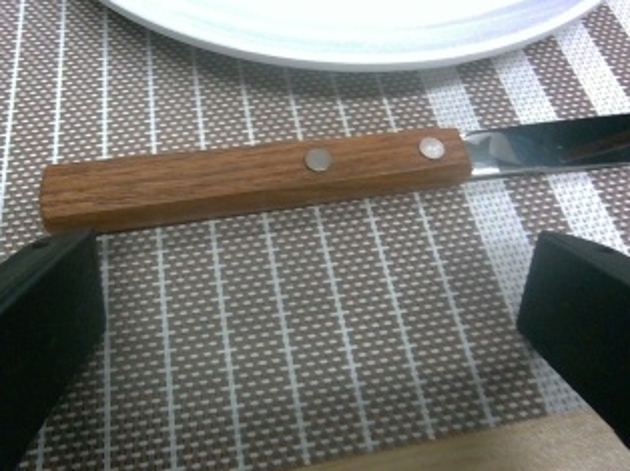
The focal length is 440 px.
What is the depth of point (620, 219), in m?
0.11
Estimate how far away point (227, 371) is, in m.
0.09
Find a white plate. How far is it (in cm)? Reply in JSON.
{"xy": [350, 31], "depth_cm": 12.1}
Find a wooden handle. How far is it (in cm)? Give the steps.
Location: (141, 191)
Edge pixels: (40, 203), (466, 155)
Span in pixels = √((466 − 40)² + (203 − 155)²) = 429 px
True span ≈ 9.7 cm
Depth = focal length × true span ÷ span in pixels = 440 × 9.7 ÷ 429 = 9.9 cm
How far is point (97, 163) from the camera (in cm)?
9.8
